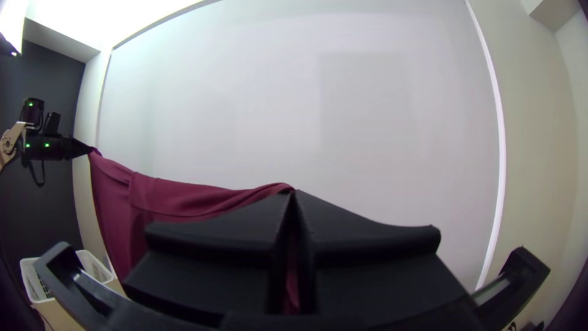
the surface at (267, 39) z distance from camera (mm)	669
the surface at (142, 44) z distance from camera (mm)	811
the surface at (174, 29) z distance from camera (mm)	769
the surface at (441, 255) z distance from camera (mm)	493
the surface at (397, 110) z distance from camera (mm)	571
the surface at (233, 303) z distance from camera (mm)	28
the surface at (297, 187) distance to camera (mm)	616
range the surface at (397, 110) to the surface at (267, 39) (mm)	488
